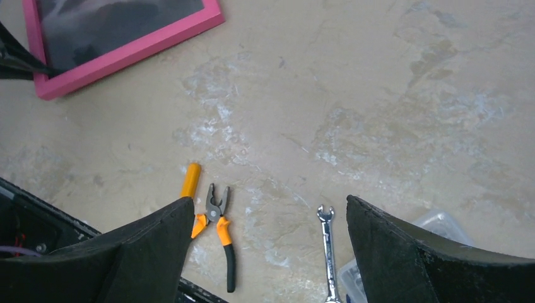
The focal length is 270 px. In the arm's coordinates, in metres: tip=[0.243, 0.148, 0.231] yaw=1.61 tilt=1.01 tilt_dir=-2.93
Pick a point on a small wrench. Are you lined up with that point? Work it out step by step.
Small wrench: pixel (325, 217)
Where the gripper would land, going straight down: (313, 203)
Offset right in the image ≈ 0.014 m
Offset up in the image ≈ -0.017 m
Image right, in the arm's axes = (cos(yaw), sin(yaw)) = (cos(1.61), sin(1.61)) = (-0.039, 0.999)
Image up, in the arm's axes = (-sin(yaw), cos(yaw)) = (-0.999, -0.039)
Move = offset right × image right + offset up × image up = 0.014 × (-0.039, 0.999) + (-0.017) × (-0.999, -0.039) = (0.016, 0.015) m
New position = tip + move = (0.243, 0.148) + (0.016, 0.015) = (0.259, 0.163) m
Distance to move = √(0.016² + 0.015²) = 0.022 m
Lined up (within 0.02 m)? 0.022 ≥ 0.02, so no
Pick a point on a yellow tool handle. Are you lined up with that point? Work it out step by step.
Yellow tool handle: pixel (201, 224)
Where the gripper would land, going straight down: (313, 203)
Offset right in the image ≈ -0.150 m
Offset up in the image ≈ -0.028 m
Image right, in the arm's axes = (cos(yaw), sin(yaw)) = (cos(1.61), sin(1.61)) = (-0.039, 0.999)
Image up, in the arm's axes = (-sin(yaw), cos(yaw)) = (-0.999, -0.039)
Move = offset right × image right + offset up × image up = -0.150 × (-0.039, 0.999) + (-0.028) × (-0.999, -0.039) = (0.034, -0.149) m
New position = tip + move = (0.243, 0.148) + (0.034, -0.149) = (0.277, -0.001) m
Distance to move = √(0.034² + (-0.149)²) = 0.153 m
Lined up (within 0.02 m)? 0.153 ≥ 0.02, so no
